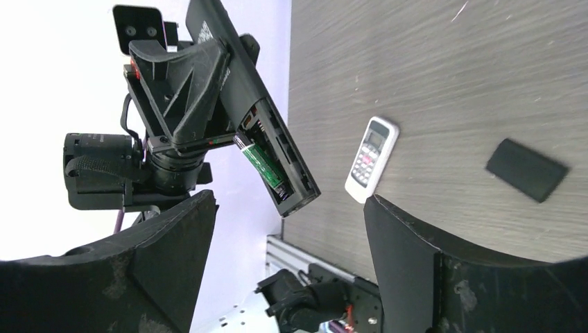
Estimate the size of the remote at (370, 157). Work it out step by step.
Physical span ≈ 13.6 cm
Edge pixels: (353, 198), (387, 120)
Span in pixels = √((387 - 353)² + (198 - 120)²) = 85 px
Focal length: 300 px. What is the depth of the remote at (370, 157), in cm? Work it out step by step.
Distance from the camera = focal length × physical span / span in pixels = 300 × 13.6 / 85 = 48.0 cm
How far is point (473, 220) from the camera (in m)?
0.338
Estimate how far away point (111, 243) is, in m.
0.083
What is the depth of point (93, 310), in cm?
6.1
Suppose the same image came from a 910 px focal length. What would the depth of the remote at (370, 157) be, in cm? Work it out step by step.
Distance from the camera = focal length × physical span / span in pixels = 910 × 13.6 / 85 = 145.6 cm
